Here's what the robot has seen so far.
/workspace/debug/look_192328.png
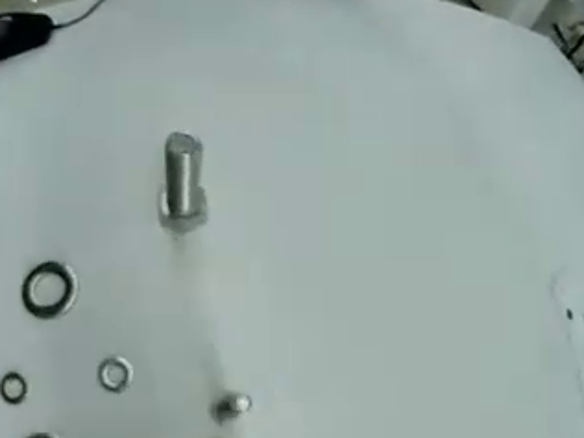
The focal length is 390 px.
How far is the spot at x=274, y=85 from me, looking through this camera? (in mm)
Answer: 322
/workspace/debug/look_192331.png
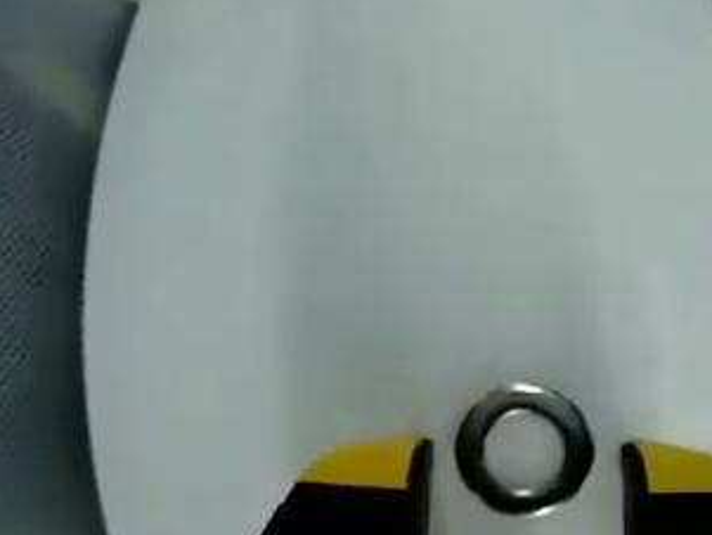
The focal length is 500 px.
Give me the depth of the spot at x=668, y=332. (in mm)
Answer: 113
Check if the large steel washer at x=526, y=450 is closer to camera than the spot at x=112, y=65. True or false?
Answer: true
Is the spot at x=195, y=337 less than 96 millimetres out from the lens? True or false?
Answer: false
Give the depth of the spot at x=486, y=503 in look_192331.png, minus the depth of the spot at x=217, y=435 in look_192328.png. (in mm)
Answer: -63
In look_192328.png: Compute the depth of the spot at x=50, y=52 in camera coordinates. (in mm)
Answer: 295
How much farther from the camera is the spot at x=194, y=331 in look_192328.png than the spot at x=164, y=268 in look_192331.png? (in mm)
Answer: 39
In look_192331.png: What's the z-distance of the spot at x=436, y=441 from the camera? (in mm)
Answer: 126
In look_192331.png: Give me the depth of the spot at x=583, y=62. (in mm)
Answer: 138
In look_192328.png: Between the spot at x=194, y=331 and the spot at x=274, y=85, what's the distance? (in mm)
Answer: 215
